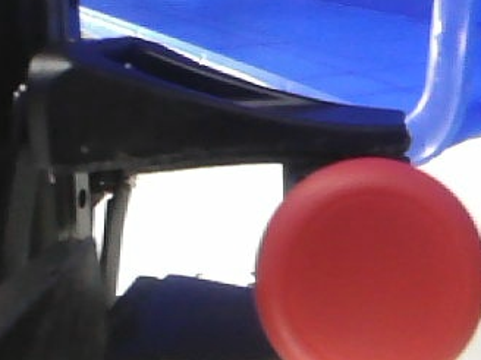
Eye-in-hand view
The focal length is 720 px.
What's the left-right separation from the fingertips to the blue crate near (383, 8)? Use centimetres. 3.2cm right
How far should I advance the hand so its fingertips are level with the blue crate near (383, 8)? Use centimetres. ~33.8cm
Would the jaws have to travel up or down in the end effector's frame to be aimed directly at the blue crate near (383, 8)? down
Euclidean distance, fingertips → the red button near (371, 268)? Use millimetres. ~6mm
